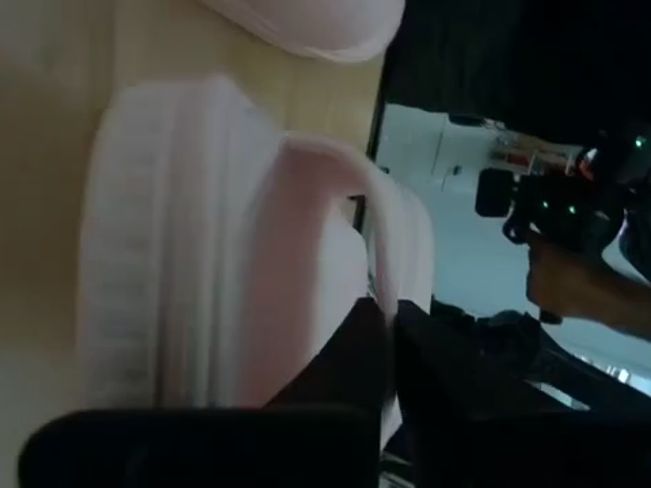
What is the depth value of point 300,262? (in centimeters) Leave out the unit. 14.3
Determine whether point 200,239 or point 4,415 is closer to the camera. point 200,239
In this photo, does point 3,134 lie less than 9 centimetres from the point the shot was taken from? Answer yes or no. no
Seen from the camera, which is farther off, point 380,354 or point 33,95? point 33,95
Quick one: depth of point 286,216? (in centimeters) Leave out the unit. 13.9
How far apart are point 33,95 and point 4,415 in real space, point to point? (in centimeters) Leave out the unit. 9.7
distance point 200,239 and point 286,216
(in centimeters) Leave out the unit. 3.2
